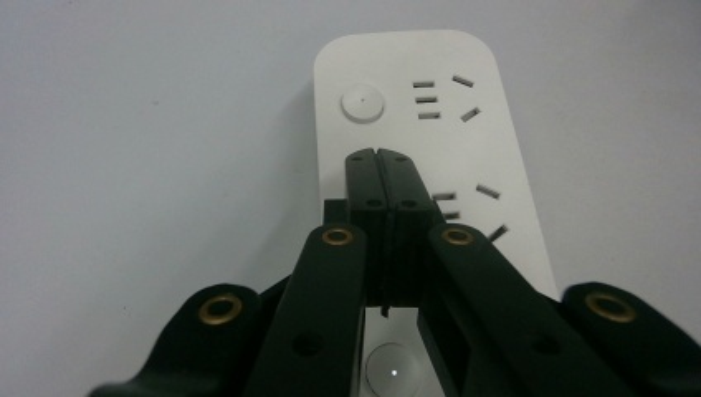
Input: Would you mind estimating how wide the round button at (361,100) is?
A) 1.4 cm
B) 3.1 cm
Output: A)
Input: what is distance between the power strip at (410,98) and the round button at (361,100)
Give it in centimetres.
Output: 1.8 cm.
